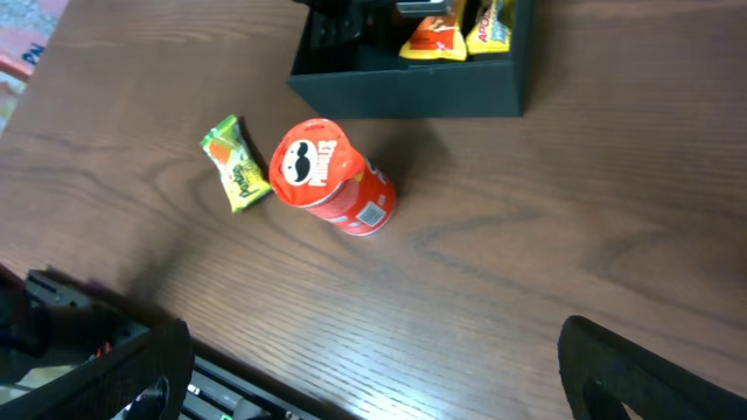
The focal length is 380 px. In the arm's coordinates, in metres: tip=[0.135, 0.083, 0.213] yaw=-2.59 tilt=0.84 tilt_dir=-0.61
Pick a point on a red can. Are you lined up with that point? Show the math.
Red can: pixel (325, 180)
Spot straight below the gripper: (488, 339)
Error right in the picture ≈ -0.093 m
Error up in the picture ≈ 0.109 m
Picture right, in the arm's axes = (cos(yaw), sin(yaw)) = (cos(-2.59), sin(-2.59)) = (-0.852, -0.524)
Picture up, in the arm's axes = (-sin(yaw), cos(yaw)) = (0.524, -0.852)
Move = error right × picture right + error up × picture up = -0.093 × (-0.852, -0.524) + 0.109 × (0.524, -0.852) = (0.136, -0.044) m
Target = tip + move = (0.135, 0.083) + (0.136, -0.044) = (0.271, 0.039) m
Distance to move = √(0.136² + (-0.044)²) = 0.143 m
Lined up (within 0.02 m)? 0.143 ≥ 0.02, so no
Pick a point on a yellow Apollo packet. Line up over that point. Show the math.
Yellow Apollo packet: pixel (488, 39)
Spot straight below the gripper: (488, 339)
Error right in the picture ≈ 0.025 m
Error up in the picture ≈ 0.252 m
Picture right, in the arm's axes = (cos(yaw), sin(yaw)) = (cos(-2.59), sin(-2.59)) = (-0.852, -0.524)
Picture up, in the arm's axes = (-sin(yaw), cos(yaw)) = (0.524, -0.852)
Move = error right × picture right + error up × picture up = 0.025 × (-0.852, -0.524) + 0.252 × (0.524, -0.852) = (0.111, -0.228) m
Target = tip + move = (0.135, 0.083) + (0.111, -0.228) = (0.246, -0.145) m
Distance to move = √(0.111² + (-0.228)²) = 0.254 m
Lined up before the move (within 0.02 m)? 0.254 ≥ 0.02, so no
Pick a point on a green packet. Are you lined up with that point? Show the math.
Green packet: pixel (224, 145)
Spot straight below the gripper: (488, 339)
Error right in the picture ≈ -0.277 m
Error up in the picture ≈ 0.210 m
Picture right, in the arm's axes = (cos(yaw), sin(yaw)) = (cos(-2.59), sin(-2.59)) = (-0.852, -0.524)
Picture up, in the arm's axes = (-sin(yaw), cos(yaw)) = (0.524, -0.852)
Move = error right × picture right + error up × picture up = -0.277 × (-0.852, -0.524) + 0.210 × (0.524, -0.852) = (0.346, -0.034) m
Target = tip + move = (0.135, 0.083) + (0.346, -0.034) = (0.481, 0.049) m
Distance to move = √(0.346² + (-0.034)²) = 0.348 m
Lined up (within 0.02 m)? 0.348 ≥ 0.02, so no
